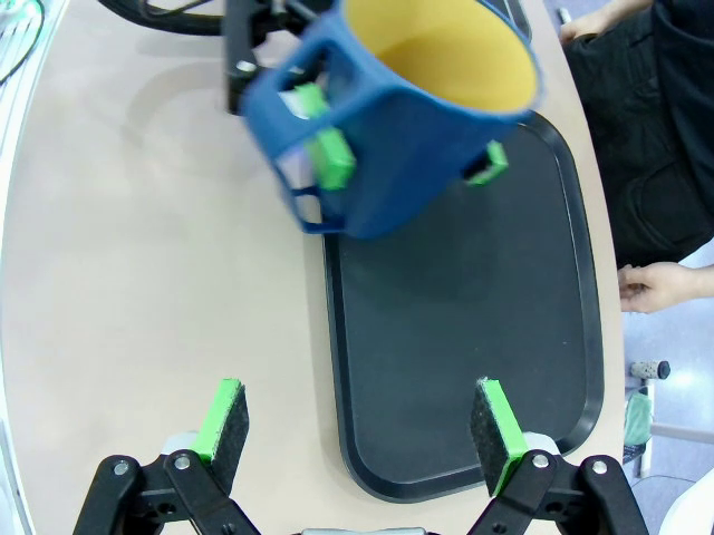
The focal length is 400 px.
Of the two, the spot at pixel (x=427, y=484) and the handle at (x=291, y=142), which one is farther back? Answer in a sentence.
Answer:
Of the spot at pixel (x=427, y=484) and the handle at (x=291, y=142), the camera is farther from the spot at pixel (x=427, y=484).
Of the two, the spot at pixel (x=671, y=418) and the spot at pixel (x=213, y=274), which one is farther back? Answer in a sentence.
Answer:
Of the spot at pixel (x=671, y=418) and the spot at pixel (x=213, y=274), the camera is farther from the spot at pixel (x=671, y=418).
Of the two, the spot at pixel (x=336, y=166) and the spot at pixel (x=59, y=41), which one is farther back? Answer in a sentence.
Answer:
Of the spot at pixel (x=336, y=166) and the spot at pixel (x=59, y=41), the camera is farther from the spot at pixel (x=59, y=41).
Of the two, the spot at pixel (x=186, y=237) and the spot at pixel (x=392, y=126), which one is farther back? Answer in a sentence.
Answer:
Of the spot at pixel (x=186, y=237) and the spot at pixel (x=392, y=126), the camera is farther from the spot at pixel (x=186, y=237).
